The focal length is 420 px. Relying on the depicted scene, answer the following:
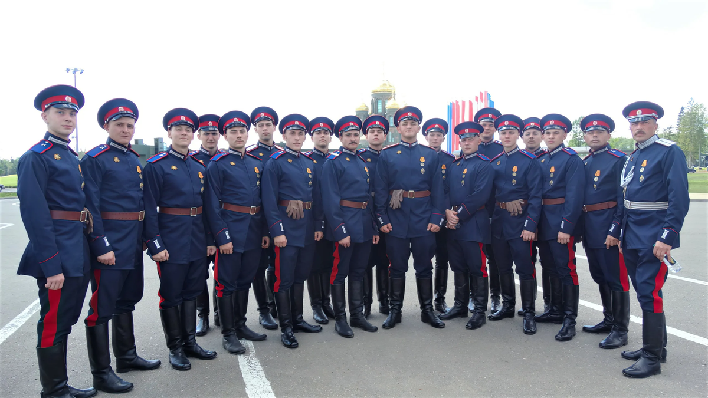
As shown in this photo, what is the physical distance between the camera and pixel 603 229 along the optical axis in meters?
4.48

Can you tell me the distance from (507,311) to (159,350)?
3.94 m

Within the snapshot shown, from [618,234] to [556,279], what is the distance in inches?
38.5

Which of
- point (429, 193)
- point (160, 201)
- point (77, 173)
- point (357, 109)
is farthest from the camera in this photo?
point (357, 109)

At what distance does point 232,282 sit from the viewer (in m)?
4.36

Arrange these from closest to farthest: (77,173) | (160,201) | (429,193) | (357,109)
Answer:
(77,173)
(160,201)
(429,193)
(357,109)

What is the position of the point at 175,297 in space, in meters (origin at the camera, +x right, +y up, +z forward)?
(-1.67, -0.92, 3.96)

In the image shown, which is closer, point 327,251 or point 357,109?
point 327,251

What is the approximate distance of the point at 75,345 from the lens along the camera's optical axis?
168 inches

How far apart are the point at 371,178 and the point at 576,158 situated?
2307mm

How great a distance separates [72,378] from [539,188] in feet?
16.4

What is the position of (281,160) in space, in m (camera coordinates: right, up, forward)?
(-0.79, 0.42, 4.62)

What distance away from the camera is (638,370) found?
3.58 meters

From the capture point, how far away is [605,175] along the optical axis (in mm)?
4504

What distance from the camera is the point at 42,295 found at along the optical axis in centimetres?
312

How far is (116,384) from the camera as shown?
135 inches

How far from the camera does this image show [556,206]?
4.81 meters

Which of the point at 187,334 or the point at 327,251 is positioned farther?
the point at 327,251

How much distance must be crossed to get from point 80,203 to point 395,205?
3123 mm

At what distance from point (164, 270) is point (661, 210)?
4552 mm

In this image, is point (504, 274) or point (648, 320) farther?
point (504, 274)

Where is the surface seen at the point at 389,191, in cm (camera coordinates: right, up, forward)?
(43, 9, 517)

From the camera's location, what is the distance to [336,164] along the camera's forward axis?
15.8 ft
